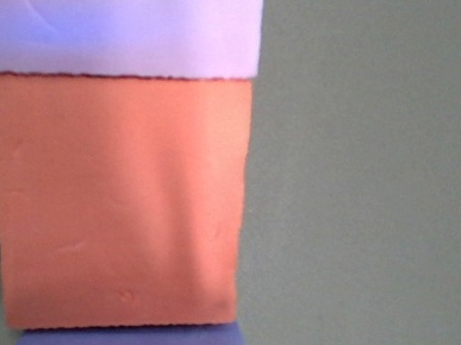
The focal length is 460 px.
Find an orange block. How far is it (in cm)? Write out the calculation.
Location: (117, 171)
Endpoints: (116, 79), (116, 325)
Span in pixels = 325 - 79 = 246 px
Actual span: about 5.8 cm
Depth = focal length * actual span / span in pixels = 460 * 5.8 / 246 = 10.8 cm
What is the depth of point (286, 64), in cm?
15.8
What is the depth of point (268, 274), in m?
0.185
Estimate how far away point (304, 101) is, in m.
0.163
